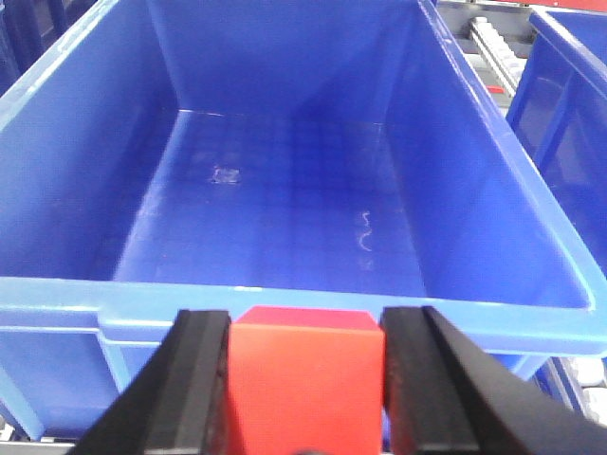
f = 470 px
**Question:** What's the straight distance from the blue crate located at (285, 190) over to the spot at pixel (280, 380)?
**Answer:** around 44.1 centimeters

**Question:** What's the straight distance from the red cube located at (303, 380) over to the spot at pixel (173, 154)?
**Answer:** around 50.6 centimeters

**Question:** What's the straight distance from the spot at pixel (171, 407) over to the spot at pixel (40, 201)?
**Answer:** around 31.2 centimeters

**Question:** What's the straight distance from the spot at pixel (487, 412) over to the spot at pixel (586, 141)?
**Answer:** around 47.0 centimeters

**Question:** Tell me which of the blue crate located at (285, 190) and the red cube located at (303, 380) is more distant from the lens.
**Answer:** the blue crate

**Question:** How far off is the spot at pixel (211, 416) from whoever took this picture?
**Answer:** around 7.5 centimeters

